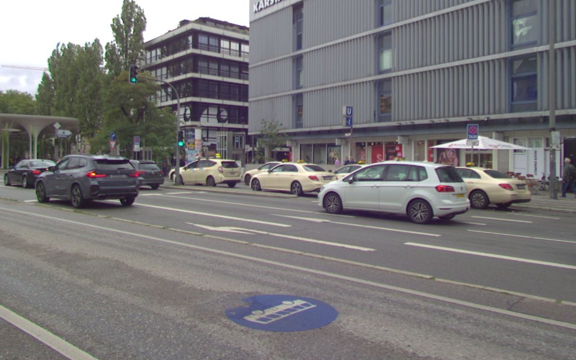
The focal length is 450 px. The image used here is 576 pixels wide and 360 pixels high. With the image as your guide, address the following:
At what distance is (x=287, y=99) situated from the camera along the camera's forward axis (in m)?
47.9

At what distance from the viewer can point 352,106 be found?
40.6 m

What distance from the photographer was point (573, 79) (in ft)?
88.1

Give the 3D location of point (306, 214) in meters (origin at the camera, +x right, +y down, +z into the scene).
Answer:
(0.53, 0.98, 13.49)

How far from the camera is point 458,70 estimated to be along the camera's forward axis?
3301 centimetres

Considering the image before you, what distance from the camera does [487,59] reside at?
1210 inches

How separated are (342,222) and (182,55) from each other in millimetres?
61832

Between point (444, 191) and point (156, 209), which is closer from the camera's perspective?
point (444, 191)

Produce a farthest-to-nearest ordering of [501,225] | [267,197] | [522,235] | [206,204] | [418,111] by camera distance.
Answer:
1. [418,111]
2. [267,197]
3. [206,204]
4. [501,225]
5. [522,235]

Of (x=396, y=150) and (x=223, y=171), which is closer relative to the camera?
(x=223, y=171)

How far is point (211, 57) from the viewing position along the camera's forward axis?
68.4 m

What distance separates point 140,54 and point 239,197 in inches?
2391

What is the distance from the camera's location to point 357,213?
12699 mm

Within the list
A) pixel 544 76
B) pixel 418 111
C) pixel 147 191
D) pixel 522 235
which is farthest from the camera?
pixel 418 111

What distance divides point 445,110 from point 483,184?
23.7m

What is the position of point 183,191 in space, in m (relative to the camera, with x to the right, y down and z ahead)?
(-5.32, 0.55, 22.78)

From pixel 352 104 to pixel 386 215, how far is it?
1165 inches

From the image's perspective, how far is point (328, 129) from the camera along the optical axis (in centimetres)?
4313

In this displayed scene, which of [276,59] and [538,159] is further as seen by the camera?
[276,59]

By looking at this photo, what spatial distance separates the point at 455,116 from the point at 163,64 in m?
53.4

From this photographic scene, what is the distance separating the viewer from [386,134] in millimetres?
38685

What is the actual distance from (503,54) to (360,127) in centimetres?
1318

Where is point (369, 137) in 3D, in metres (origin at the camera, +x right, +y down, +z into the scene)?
(7.16, -3.70, 40.16)
